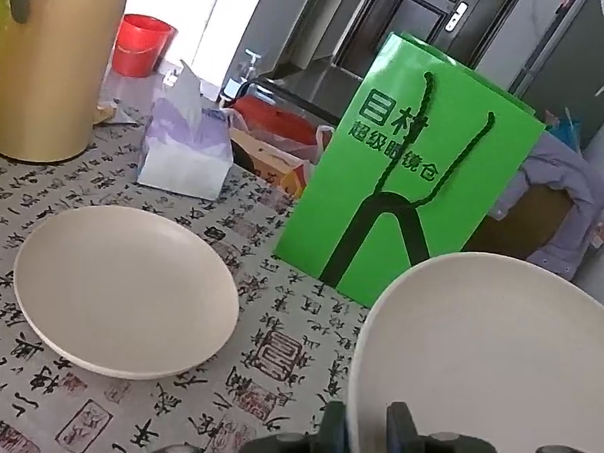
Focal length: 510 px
Operator: Give me the width of the bag at (409,183), please. A rough figure will do.
Robot: 18cm
Operator: Depth to the shallow cream bowl at (124,288), please. A rough figure will do.
Robot: 43cm
Operator: What distance is there between the bag at (409,183) and the shallow cream bowl at (124,288)? A rough figure will do.
Robot: 30cm
